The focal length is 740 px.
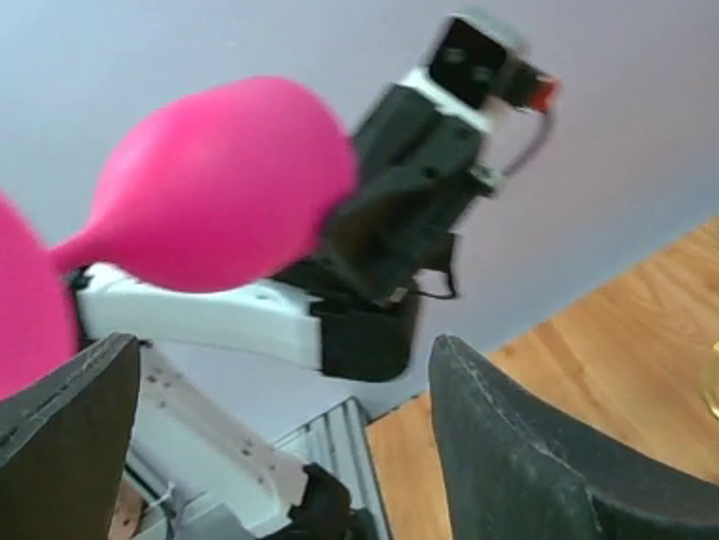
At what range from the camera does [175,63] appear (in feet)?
2.613

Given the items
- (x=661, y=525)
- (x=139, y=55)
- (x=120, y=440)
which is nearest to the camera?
(x=661, y=525)

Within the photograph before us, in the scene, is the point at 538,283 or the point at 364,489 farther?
the point at 538,283

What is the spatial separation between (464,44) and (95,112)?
548mm

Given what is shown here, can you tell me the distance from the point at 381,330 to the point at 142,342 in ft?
0.702

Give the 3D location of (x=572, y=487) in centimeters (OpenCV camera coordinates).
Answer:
(2.2, 2.2, 7.6)

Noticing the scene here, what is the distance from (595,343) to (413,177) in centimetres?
56.0

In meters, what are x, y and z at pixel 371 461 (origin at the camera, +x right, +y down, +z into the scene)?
(0.014, 0.230, 0.894)

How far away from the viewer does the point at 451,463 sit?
0.427ft

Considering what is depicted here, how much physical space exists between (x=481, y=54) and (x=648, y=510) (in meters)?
0.352

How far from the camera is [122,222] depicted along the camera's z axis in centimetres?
25.1

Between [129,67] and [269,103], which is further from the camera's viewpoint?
[129,67]

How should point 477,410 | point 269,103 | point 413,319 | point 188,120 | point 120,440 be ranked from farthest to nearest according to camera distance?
point 413,319 → point 269,103 → point 188,120 → point 120,440 → point 477,410

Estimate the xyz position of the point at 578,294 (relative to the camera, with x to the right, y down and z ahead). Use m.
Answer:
(0.278, 0.031, 0.961)

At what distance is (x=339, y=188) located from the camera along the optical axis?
299 mm

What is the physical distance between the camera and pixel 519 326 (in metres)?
0.980

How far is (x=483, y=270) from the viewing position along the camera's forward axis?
3.088 ft

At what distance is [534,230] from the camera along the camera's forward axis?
37.08 inches

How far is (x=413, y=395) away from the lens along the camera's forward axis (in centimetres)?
99.6

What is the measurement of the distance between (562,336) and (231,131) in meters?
0.688

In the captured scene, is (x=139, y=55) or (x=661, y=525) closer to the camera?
(x=661, y=525)

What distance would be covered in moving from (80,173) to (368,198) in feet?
2.006

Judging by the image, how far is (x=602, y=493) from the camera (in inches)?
2.88
